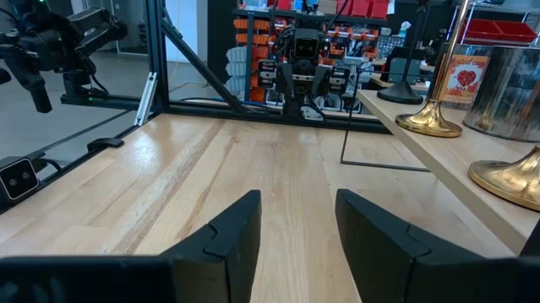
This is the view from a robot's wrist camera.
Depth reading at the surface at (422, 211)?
41.4 cm
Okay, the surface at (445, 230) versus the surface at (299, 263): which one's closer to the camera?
the surface at (299, 263)
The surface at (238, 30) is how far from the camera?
275.7 cm
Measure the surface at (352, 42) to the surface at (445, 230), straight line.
206.6 cm
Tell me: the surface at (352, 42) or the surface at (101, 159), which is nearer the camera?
the surface at (101, 159)
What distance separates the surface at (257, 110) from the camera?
79.2 cm
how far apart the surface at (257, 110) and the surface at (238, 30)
226.9 cm
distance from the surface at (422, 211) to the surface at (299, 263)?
23.3 cm
